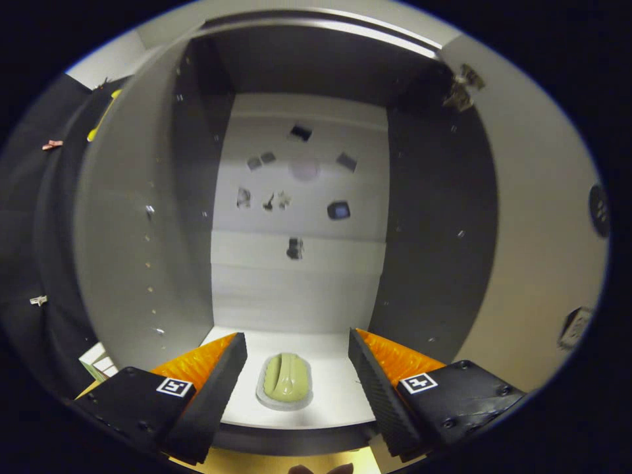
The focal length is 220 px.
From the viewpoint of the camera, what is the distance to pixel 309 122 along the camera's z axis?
0.385 metres

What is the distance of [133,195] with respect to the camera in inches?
5.42

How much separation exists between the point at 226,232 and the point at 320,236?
0.568 ft

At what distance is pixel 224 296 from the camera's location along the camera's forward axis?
1.204 ft

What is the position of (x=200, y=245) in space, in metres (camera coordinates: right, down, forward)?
(-0.184, 0.015, 0.310)

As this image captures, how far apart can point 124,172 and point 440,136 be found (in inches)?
14.40

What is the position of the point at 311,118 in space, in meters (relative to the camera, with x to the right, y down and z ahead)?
(-0.003, -0.281, 0.385)

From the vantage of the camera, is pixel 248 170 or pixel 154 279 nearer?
pixel 154 279

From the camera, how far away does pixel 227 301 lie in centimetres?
36.8

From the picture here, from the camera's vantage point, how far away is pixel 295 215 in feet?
1.268

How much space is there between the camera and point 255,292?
0.377m

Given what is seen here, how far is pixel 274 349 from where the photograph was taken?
319mm

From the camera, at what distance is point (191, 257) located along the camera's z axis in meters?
0.277

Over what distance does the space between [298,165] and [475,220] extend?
1.030 ft

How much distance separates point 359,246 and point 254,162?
0.269 meters

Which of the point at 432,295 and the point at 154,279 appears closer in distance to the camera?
the point at 154,279

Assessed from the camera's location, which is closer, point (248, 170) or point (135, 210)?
point (135, 210)

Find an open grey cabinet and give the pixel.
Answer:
(293, 197)
